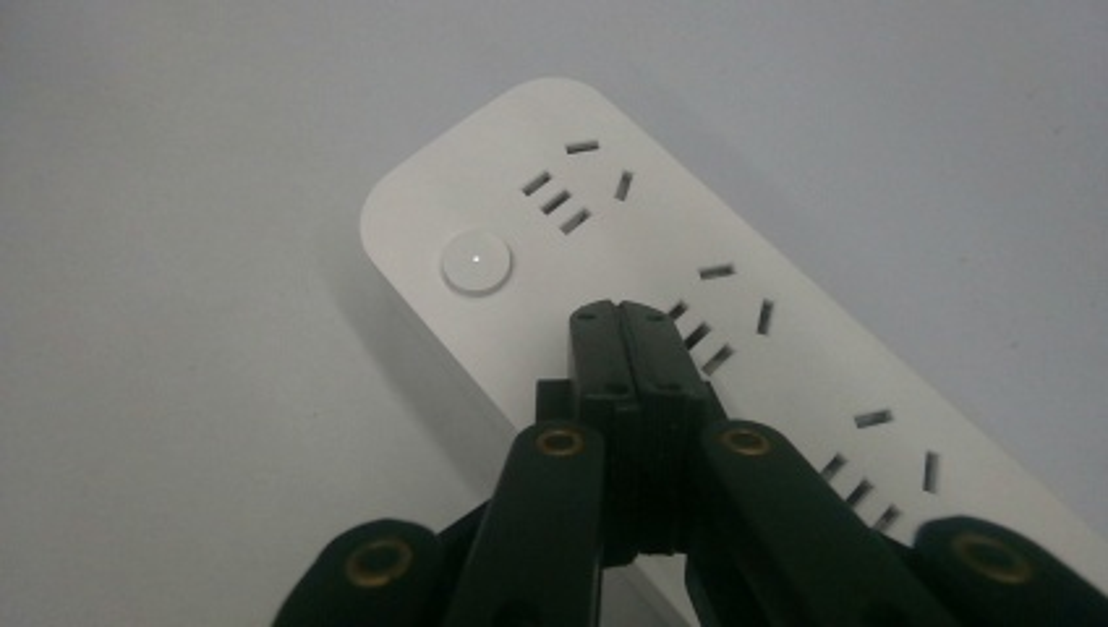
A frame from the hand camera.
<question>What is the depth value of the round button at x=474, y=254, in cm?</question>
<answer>12.0 cm</answer>
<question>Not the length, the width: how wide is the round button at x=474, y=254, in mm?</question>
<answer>14 mm</answer>
